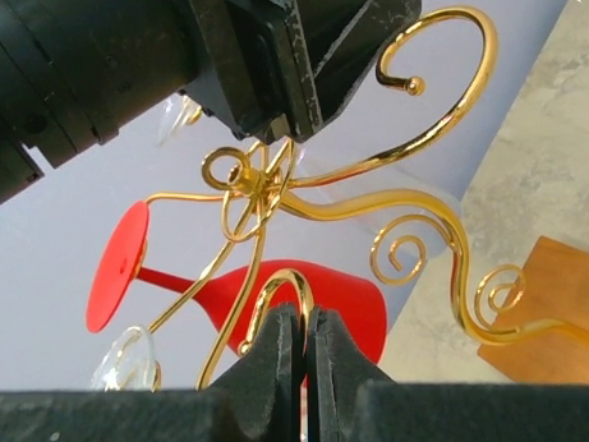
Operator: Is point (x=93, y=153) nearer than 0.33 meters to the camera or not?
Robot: no
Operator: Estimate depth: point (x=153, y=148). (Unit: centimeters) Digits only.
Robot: 50.9
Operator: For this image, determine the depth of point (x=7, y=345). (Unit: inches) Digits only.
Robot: 20.0
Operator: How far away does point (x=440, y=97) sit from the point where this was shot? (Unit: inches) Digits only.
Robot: 23.2
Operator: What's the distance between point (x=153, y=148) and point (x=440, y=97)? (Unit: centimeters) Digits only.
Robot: 30.4
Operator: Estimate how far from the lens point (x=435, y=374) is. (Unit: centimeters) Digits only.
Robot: 53.1
